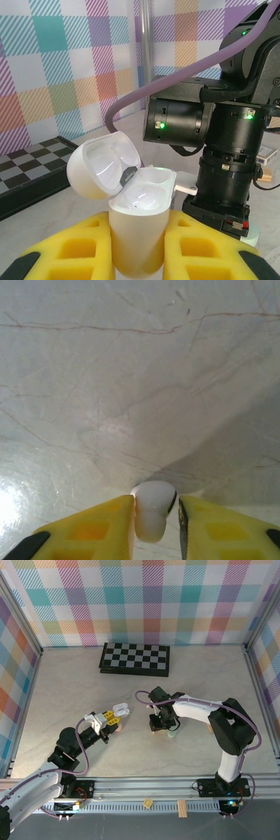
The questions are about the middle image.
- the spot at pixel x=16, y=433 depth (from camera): 0.11 m
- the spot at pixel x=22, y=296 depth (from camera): 0.09 m
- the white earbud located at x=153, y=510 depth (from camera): 0.09 m
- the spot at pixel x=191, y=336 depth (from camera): 0.07 m
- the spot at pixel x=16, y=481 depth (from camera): 0.12 m
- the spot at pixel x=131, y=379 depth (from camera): 0.08 m
